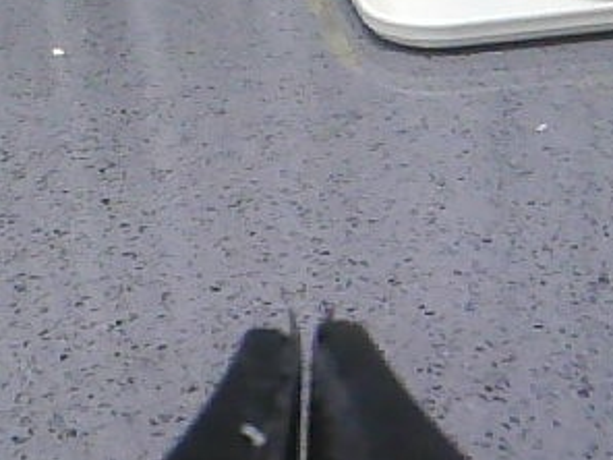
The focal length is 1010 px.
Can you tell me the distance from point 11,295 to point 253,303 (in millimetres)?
66

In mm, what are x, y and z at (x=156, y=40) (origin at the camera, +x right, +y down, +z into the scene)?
(-66, -84, 443)

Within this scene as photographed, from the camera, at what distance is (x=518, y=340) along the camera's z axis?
24.2cm

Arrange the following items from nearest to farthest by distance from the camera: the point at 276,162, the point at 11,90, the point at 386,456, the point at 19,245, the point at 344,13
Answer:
the point at 386,456 < the point at 19,245 < the point at 276,162 < the point at 11,90 < the point at 344,13

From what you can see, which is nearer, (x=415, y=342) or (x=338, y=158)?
(x=415, y=342)

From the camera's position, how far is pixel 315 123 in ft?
1.168

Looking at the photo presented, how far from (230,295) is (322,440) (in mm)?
163

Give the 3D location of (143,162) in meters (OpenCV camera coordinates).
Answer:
(-0.054, -0.022, 0.336)

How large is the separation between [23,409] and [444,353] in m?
0.096

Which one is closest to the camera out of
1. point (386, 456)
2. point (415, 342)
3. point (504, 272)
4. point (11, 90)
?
point (386, 456)

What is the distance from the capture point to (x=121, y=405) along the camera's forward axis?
230 mm

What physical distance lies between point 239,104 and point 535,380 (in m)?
0.182

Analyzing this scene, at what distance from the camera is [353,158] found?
0.330 meters

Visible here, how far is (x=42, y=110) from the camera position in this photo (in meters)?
0.381

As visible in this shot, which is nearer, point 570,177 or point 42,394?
point 42,394

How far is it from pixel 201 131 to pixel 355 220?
8.4cm

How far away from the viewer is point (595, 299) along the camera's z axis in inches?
10.01

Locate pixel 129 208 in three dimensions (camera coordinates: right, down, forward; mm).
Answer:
(-54, -7, 309)

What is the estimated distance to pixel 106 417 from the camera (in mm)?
227

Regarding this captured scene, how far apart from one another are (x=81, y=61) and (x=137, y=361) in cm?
21.6

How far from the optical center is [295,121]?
359 mm

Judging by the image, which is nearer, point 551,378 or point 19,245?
point 551,378

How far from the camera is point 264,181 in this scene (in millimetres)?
319
